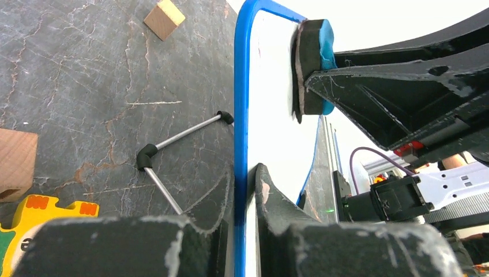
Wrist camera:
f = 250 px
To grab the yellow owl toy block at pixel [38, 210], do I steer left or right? left
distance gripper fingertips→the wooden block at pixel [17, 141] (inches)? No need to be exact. approximately 5 inches
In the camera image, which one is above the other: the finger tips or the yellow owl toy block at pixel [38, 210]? the finger tips
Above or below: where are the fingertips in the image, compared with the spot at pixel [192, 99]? below
